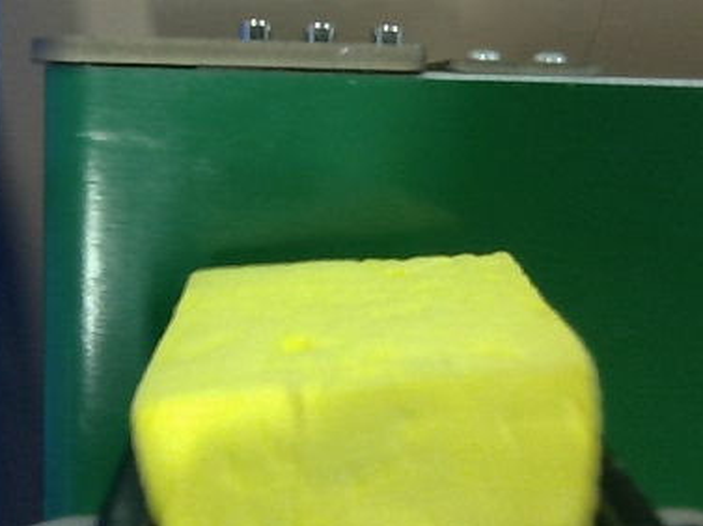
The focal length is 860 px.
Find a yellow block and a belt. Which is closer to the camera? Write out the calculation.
Yellow block: at (370, 428), depth: about 12.2 cm
Belt: at (696, 224), depth: about 18.6 cm
Compare the depths: 12.2 < 18.6
Closer: yellow block
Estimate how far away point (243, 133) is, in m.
0.178
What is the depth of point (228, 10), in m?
0.242
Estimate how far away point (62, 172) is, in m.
0.178
